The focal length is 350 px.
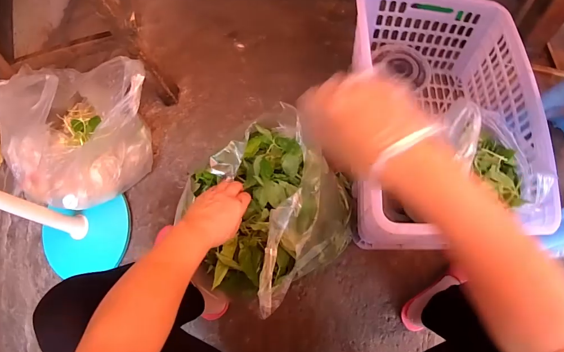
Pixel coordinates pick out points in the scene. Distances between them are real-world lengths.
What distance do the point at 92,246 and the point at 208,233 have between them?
0.463 meters

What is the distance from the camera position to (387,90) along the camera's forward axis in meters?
0.273

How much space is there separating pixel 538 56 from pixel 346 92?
1019 mm

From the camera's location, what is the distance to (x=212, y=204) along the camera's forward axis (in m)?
0.486

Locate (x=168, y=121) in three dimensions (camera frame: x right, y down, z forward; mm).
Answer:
(-281, -138, 826)

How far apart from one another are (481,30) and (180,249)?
29.79 inches

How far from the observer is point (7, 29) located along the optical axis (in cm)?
65.6

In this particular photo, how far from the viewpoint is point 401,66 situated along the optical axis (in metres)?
0.690

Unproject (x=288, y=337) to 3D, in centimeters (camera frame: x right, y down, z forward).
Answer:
(1.5, 33.9, 67.5)

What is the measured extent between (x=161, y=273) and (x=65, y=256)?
0.564 m

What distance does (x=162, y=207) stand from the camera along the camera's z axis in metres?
0.770

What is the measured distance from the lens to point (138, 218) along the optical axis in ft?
2.505

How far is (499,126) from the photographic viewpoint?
1.727 ft

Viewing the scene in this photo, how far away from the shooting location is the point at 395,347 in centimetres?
64.4

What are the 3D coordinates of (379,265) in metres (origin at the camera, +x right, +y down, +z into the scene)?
(0.209, 0.189, 0.704)

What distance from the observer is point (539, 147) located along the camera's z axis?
48.3 cm

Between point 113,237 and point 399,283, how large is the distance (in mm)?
656

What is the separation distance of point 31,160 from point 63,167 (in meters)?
0.124
